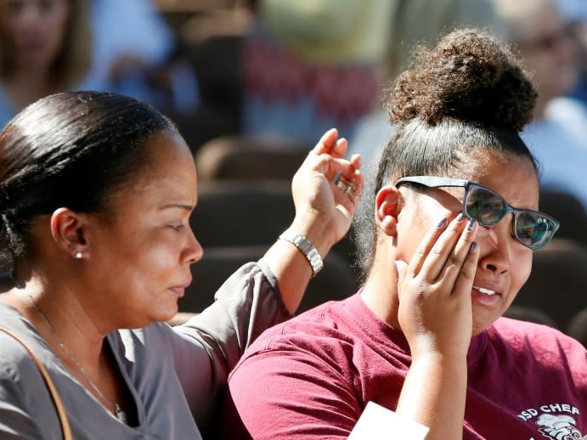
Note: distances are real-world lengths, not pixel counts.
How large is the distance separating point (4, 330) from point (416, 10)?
5603 mm

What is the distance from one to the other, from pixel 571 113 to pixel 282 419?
224 inches

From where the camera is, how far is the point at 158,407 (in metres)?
3.36

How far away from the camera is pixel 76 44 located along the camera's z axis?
9.07 metres

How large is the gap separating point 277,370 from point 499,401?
45 cm

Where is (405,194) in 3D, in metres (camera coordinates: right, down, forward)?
(0.20, -0.05, 3.79)

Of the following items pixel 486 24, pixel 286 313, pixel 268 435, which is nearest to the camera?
pixel 268 435

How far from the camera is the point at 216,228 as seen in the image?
23.1 ft

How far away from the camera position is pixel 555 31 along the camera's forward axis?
8793mm

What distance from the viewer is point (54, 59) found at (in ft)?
29.5

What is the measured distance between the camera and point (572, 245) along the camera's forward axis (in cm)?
733

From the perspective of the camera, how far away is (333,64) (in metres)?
10.0

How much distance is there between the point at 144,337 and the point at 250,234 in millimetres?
3569

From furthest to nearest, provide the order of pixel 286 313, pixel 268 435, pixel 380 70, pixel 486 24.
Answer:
pixel 380 70, pixel 486 24, pixel 286 313, pixel 268 435

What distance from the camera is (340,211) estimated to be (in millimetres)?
4363

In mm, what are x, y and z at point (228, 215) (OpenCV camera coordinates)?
(-212, -15, 7118)

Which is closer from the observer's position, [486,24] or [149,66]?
[486,24]

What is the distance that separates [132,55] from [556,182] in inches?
114

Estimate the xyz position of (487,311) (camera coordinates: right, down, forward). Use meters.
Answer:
(0.33, 0.16, 3.68)

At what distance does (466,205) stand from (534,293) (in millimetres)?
3246

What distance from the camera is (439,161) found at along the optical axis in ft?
12.3

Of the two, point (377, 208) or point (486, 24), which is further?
point (486, 24)
